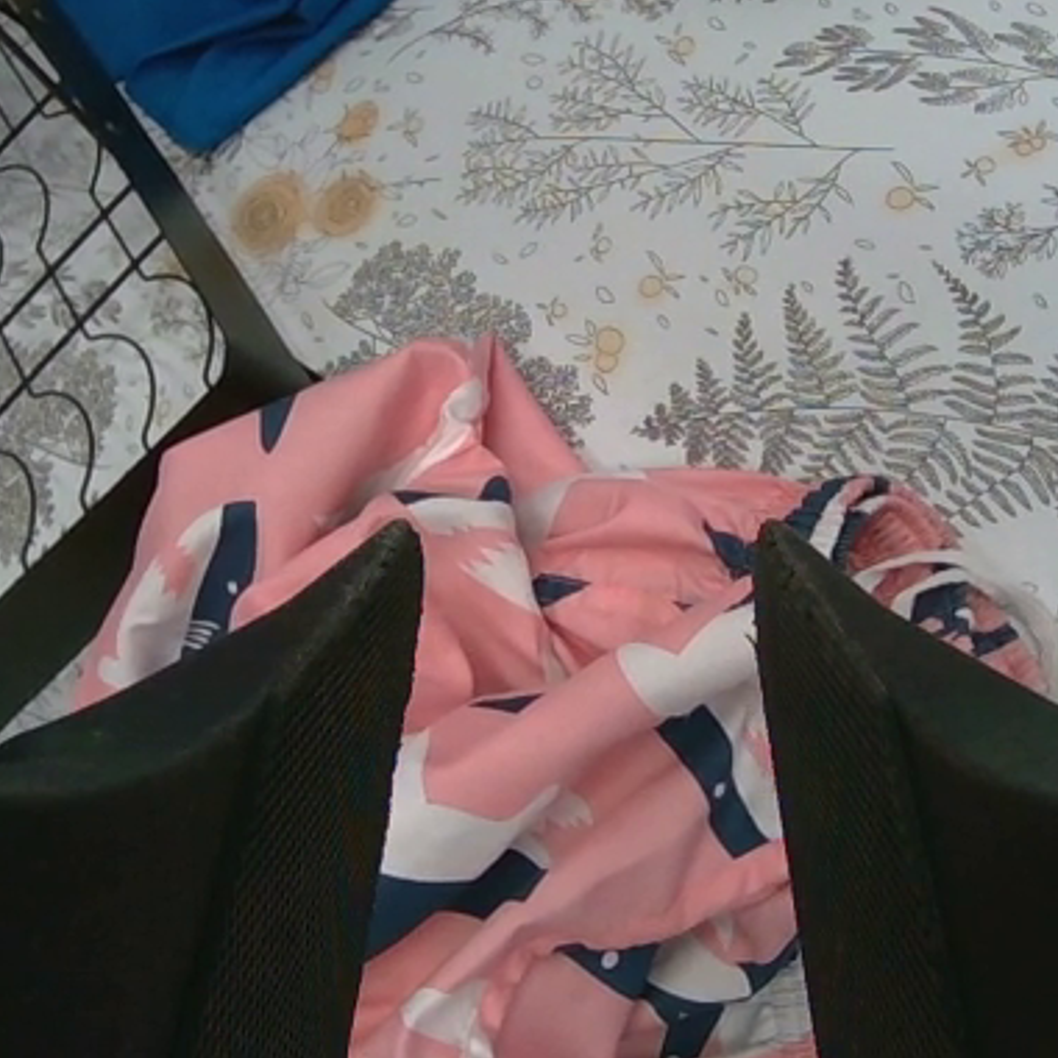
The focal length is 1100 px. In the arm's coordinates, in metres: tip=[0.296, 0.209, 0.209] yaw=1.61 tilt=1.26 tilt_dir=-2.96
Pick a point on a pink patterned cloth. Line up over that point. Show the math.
Pink patterned cloth: pixel (583, 895)
Going straight down, the gripper lands at: (862, 688)
Offset right in the picture ~ -0.054 m
Offset up in the picture ~ -0.053 m
Picture right, in the arm's axes = (cos(yaw), sin(yaw)) = (cos(1.61), sin(1.61)) = (-0.039, 0.999)
Picture up, in the arm's axes = (-sin(yaw), cos(yaw)) = (-0.999, -0.039)
Move = offset right * picture right + offset up * picture up = -0.054 * (-0.039, 0.999) + (-0.053) * (-0.999, -0.039) = (0.055, -0.052) m
Goal = tip + move = (0.296, 0.209) + (0.055, -0.052) = (0.351, 0.157) m
Distance to move = sqrt(0.055**2 + (-0.052)**2) = 0.076 m
Lined up already (within 0.02 m)? 0.076 >= 0.02, so no
